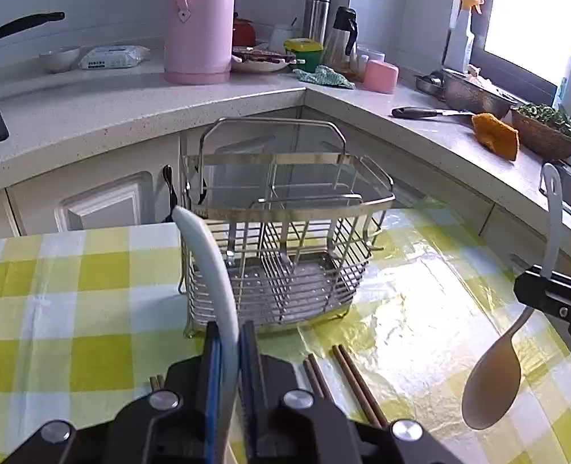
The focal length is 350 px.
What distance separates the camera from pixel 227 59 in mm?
617

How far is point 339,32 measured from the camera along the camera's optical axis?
0.737 metres

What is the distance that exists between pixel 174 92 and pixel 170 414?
58.4 centimetres

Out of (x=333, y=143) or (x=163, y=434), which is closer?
(x=163, y=434)

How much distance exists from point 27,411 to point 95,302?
132mm

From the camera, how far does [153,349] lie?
0.912 ft

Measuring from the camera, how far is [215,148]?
0.627 meters

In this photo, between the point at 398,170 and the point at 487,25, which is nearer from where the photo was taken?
the point at 398,170

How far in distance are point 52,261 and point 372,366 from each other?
1.173 feet

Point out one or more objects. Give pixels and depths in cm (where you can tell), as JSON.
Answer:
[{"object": "soup spoon", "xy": [218, 282], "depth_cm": 10.5}, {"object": "wire caddy", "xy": [284, 242]}, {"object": "tablecloth", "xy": [16, 327], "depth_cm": 25.4}]

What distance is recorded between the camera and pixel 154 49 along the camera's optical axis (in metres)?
0.904

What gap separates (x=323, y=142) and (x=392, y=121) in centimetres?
18.6

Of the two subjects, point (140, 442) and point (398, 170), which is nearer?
point (140, 442)

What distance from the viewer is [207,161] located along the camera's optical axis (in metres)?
0.261

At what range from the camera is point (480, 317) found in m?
0.380

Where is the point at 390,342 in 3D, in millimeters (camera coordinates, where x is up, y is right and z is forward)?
(-109, 109, 331)

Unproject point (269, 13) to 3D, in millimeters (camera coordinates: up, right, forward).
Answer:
(663, -25, 921)

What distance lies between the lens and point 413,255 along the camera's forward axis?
1.485 ft
